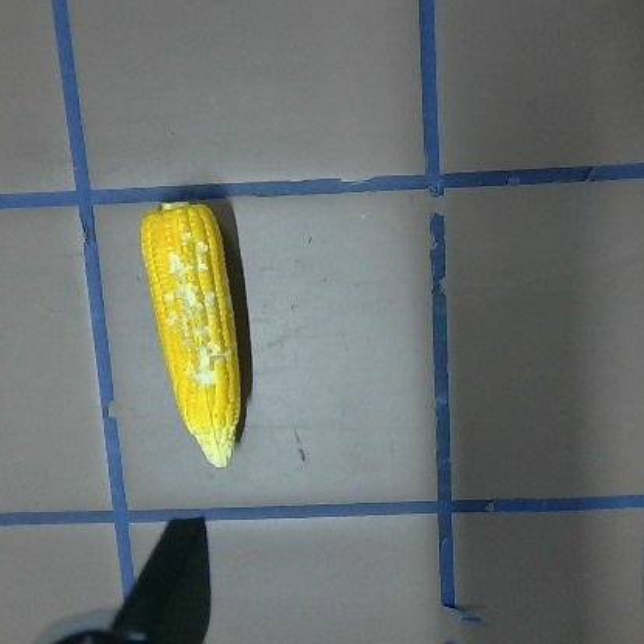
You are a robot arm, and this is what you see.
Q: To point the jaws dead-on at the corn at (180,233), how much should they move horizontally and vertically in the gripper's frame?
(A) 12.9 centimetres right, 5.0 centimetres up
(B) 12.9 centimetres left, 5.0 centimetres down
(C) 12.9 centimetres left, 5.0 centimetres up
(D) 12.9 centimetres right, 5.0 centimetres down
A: C
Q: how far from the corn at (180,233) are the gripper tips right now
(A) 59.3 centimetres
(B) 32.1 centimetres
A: B
